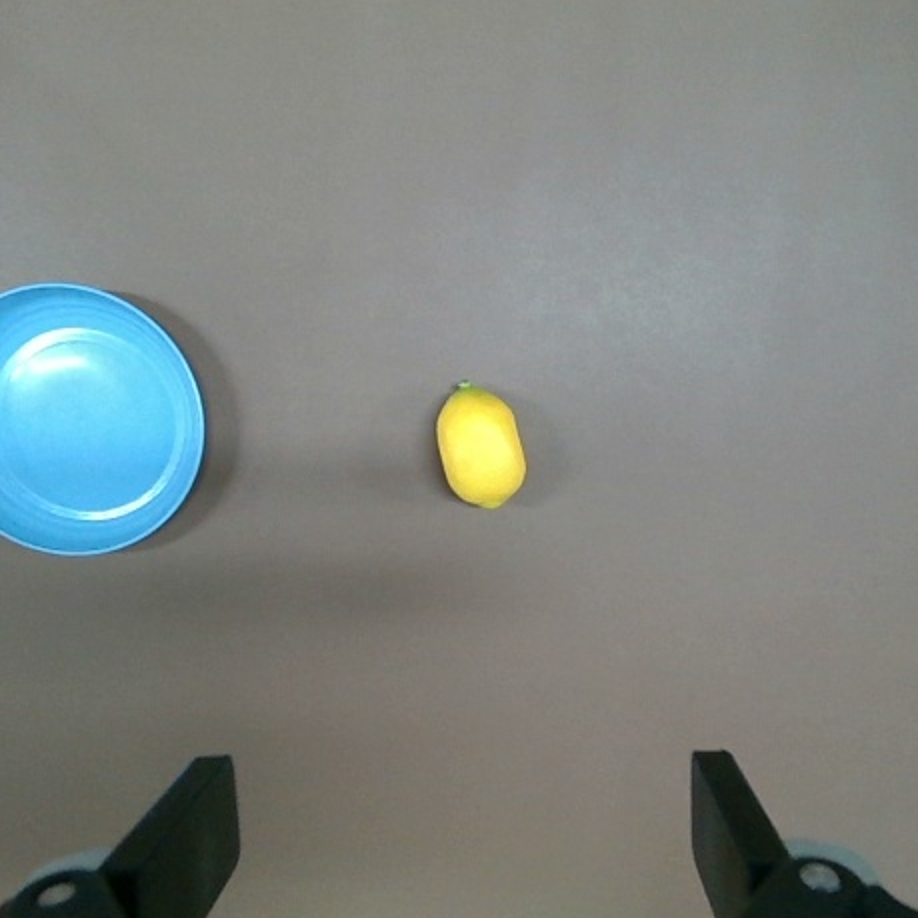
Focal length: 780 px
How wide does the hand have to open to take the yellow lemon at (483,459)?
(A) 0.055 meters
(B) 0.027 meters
(A) 0.055 meters
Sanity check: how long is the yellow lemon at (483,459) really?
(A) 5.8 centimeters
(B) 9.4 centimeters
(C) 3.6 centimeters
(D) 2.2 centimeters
(B) 9.4 centimeters
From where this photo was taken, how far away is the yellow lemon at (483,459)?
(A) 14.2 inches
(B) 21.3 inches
(B) 21.3 inches
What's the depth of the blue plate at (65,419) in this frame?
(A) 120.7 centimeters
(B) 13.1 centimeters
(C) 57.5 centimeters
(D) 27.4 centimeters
(C) 57.5 centimeters
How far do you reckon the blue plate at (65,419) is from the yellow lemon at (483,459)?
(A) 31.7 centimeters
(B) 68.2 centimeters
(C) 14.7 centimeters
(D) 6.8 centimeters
(A) 31.7 centimeters
